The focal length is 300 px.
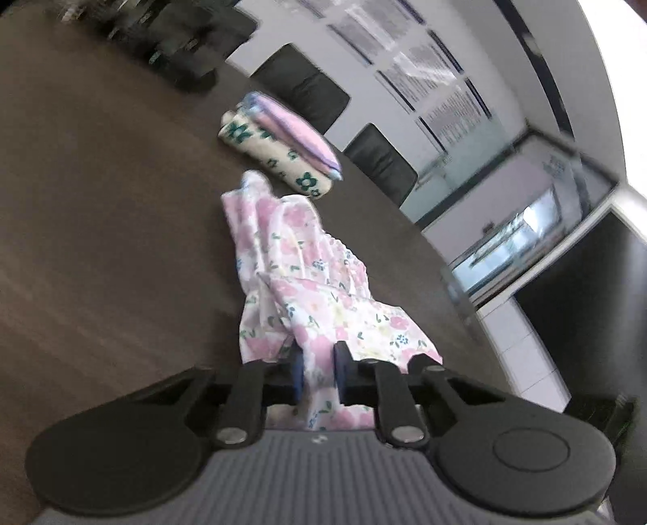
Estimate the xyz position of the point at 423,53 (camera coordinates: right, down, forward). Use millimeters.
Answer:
(1053, -2274, 2392)

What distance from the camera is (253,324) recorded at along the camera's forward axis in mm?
165

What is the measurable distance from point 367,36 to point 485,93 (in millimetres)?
1499

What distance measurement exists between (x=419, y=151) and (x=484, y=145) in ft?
2.975

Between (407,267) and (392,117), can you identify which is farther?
(392,117)

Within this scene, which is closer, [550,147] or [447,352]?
[447,352]

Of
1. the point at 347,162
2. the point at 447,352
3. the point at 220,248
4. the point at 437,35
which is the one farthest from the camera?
the point at 437,35

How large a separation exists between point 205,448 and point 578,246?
3.014 metres

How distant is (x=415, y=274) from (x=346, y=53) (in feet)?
8.997

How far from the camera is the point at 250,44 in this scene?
223.0 cm

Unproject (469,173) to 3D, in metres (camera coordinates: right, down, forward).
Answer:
(1.875, -1.276, 3.376)

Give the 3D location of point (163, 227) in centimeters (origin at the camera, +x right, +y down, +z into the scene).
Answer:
(-11.2, -3.3, 19.3)

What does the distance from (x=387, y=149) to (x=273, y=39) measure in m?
1.804

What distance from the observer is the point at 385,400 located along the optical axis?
75 millimetres

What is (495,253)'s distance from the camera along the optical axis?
3.074 metres

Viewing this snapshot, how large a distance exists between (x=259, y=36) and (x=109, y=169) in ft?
9.835

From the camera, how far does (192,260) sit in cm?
19.8

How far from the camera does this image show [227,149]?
0.354m

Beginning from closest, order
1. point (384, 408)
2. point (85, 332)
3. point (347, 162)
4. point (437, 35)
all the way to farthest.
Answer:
1. point (384, 408)
2. point (85, 332)
3. point (347, 162)
4. point (437, 35)

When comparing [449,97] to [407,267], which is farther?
[449,97]

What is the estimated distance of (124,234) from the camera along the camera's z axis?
0.162 m

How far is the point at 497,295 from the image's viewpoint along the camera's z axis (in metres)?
2.509

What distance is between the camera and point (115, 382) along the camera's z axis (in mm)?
109
